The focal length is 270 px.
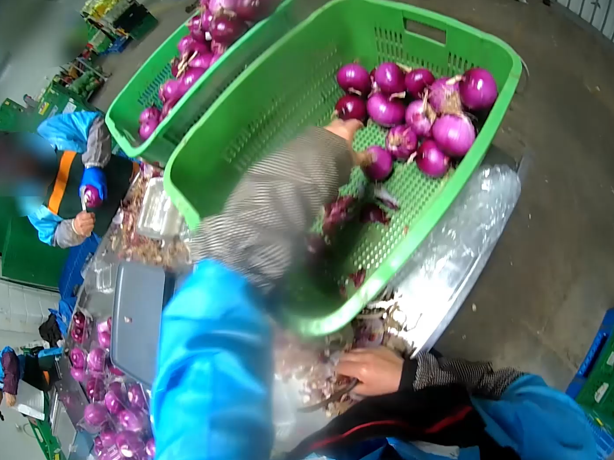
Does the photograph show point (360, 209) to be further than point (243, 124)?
Yes

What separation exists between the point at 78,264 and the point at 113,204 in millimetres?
2047

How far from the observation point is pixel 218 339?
0.199 meters

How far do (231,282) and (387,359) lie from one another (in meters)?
0.283

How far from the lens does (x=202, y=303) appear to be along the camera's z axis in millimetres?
223

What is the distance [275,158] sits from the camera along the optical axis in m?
0.311

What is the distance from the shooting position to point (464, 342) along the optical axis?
100.3 centimetres

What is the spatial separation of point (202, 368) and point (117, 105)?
859mm

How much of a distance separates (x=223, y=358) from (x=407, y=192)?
526 mm

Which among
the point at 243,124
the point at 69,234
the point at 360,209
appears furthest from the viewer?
the point at 69,234

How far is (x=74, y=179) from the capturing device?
67.4 cm

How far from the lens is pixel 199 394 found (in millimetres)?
170

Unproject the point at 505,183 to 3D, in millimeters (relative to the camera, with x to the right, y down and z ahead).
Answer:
(403, -98, 431)

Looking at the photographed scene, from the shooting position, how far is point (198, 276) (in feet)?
0.766

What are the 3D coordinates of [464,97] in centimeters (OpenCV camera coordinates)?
(29.9, -25.2, 40.1)

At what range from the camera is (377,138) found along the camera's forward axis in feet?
2.105

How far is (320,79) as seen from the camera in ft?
1.895

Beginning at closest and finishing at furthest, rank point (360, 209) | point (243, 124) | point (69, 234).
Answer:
point (243, 124) → point (360, 209) → point (69, 234)

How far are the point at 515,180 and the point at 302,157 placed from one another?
1.460ft

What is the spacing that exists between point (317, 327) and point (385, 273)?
3.84 inches

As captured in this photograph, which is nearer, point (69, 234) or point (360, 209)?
point (360, 209)

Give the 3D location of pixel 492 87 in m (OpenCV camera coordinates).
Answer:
(0.337, -0.261, 0.351)
